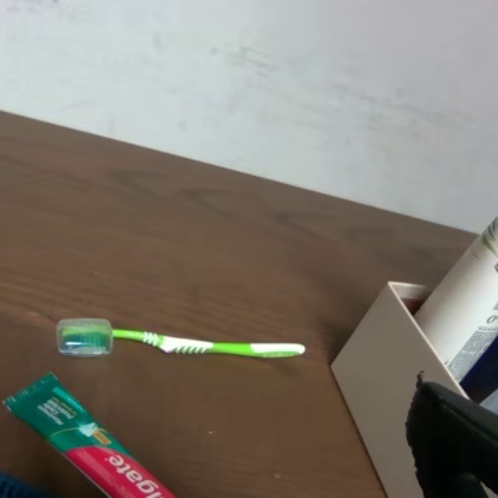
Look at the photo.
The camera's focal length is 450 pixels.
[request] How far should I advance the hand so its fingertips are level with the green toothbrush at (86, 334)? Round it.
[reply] about 18 cm
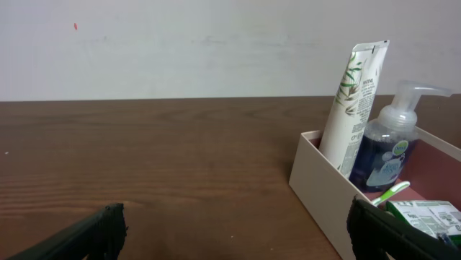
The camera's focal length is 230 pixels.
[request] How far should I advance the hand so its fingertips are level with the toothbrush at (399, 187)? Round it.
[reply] about 21 cm
